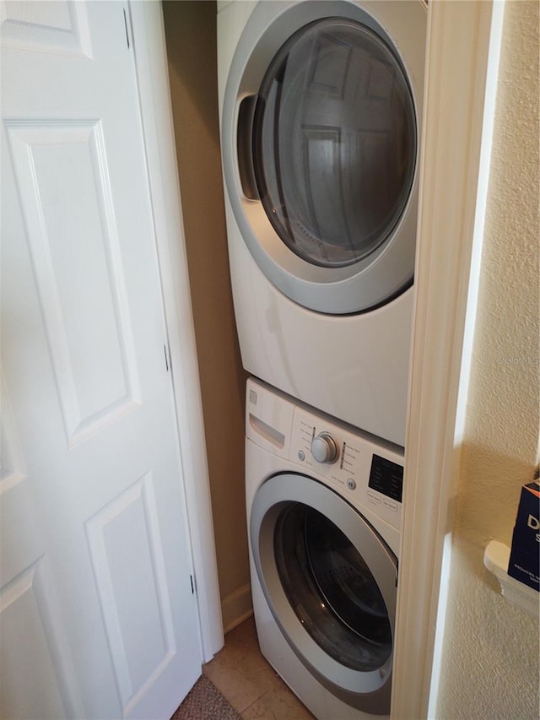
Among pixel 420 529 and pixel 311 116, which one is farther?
pixel 311 116

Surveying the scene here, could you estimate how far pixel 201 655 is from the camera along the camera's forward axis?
57.6 inches

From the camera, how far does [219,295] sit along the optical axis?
4.25 ft

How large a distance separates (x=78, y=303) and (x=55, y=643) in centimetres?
60

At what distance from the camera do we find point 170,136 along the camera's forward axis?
41.6 inches

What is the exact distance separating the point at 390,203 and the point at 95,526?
0.78 m

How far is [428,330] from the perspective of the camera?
1.83ft

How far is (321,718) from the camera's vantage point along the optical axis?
1299 mm

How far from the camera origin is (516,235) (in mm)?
480

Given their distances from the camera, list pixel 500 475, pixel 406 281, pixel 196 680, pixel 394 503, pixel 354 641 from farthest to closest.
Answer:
pixel 196 680 > pixel 354 641 > pixel 394 503 > pixel 406 281 > pixel 500 475

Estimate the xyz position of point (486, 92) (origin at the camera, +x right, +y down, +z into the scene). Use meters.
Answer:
(0.19, -0.23, 0.46)

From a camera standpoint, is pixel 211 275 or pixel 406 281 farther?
pixel 211 275

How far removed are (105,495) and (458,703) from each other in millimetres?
675

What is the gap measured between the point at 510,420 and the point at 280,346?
58 cm

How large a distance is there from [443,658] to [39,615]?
65cm

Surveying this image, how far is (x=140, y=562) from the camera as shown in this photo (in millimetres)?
1146

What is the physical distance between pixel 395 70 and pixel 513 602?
0.67 metres

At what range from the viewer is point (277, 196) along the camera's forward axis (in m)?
0.98

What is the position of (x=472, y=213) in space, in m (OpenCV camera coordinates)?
(0.19, -0.14, 0.49)

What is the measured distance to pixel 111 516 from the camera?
105cm

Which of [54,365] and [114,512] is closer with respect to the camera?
[54,365]

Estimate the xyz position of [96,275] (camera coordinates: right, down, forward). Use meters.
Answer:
(-0.30, -0.15, 0.94)

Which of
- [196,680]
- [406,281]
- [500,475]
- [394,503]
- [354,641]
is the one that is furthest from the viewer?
[196,680]
